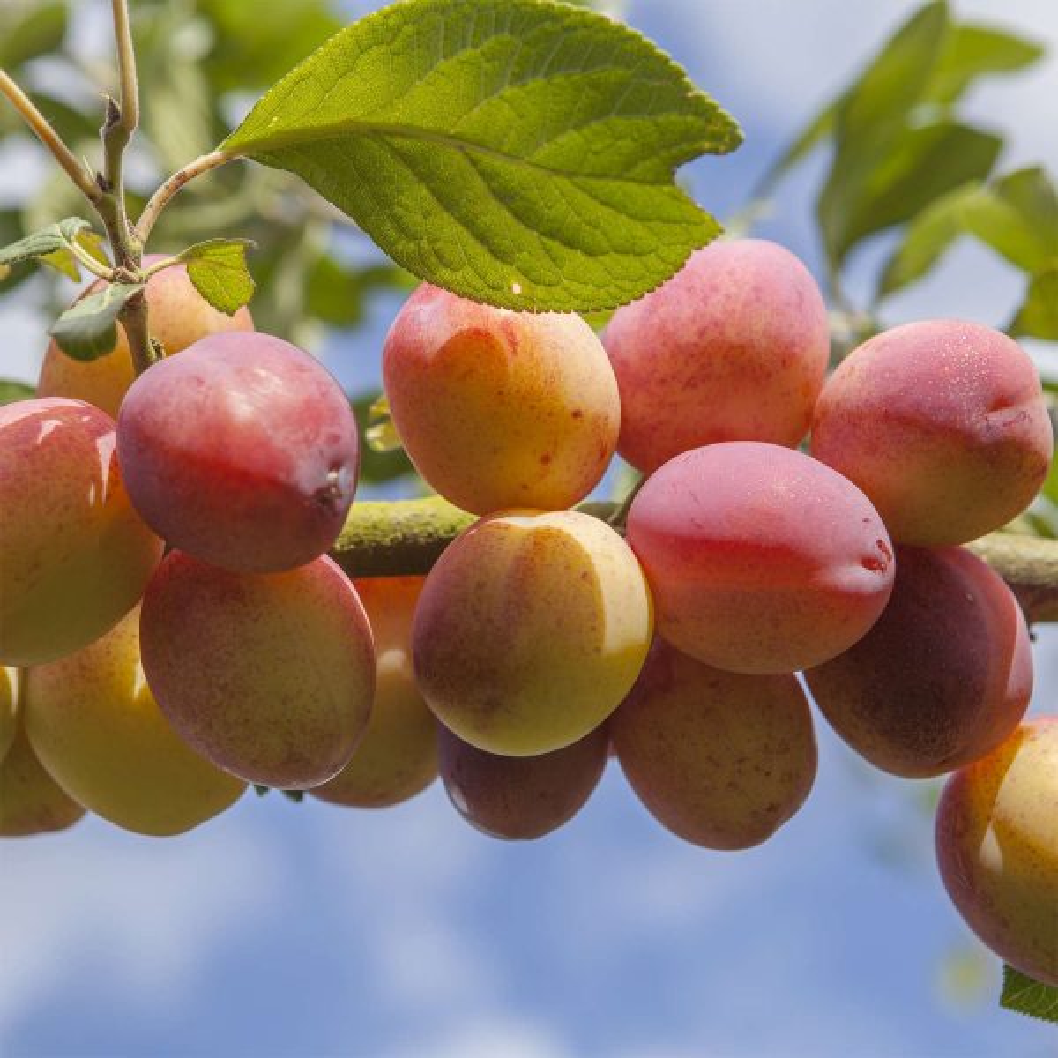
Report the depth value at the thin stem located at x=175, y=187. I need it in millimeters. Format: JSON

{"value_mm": 409}

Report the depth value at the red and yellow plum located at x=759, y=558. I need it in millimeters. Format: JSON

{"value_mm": 411}

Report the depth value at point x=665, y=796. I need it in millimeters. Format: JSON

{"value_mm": 447}

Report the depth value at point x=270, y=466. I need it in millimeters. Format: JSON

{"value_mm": 378}

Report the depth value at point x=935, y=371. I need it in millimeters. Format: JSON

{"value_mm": 433}

